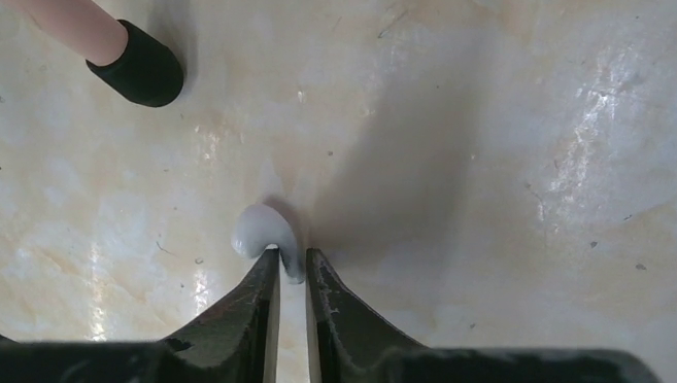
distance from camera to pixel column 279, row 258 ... 15.1 centimeters.
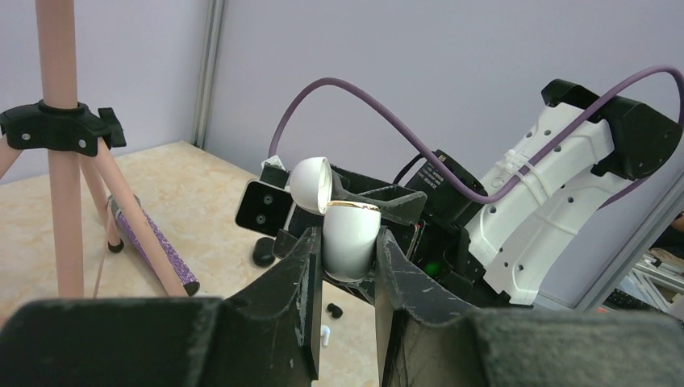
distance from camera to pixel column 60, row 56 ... 23.2 centimeters.
